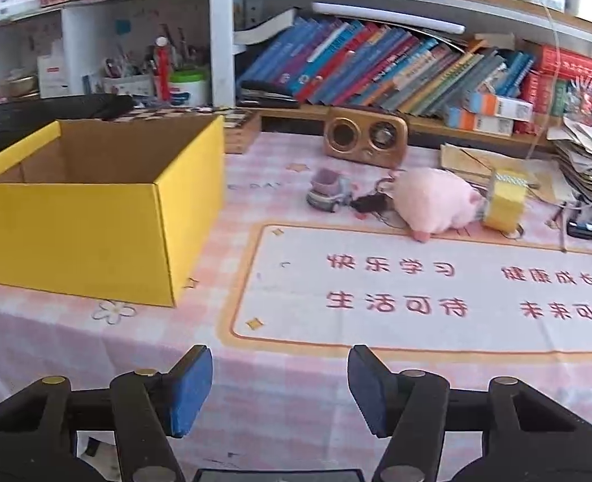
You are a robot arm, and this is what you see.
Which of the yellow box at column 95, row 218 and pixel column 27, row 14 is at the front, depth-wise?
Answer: yellow box at column 95, row 218
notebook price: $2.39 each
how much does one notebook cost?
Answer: one notebook costs $2.39.
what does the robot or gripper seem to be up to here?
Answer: it looks like it's getting ready to pick up items from the table, maybe to put them in the open box.
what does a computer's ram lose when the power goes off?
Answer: the data stored in it
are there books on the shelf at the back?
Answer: yes, there's a row of leaning books on the shelf.
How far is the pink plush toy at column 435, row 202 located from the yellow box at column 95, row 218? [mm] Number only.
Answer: 353
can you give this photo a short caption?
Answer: gripper facing a cluttered desk
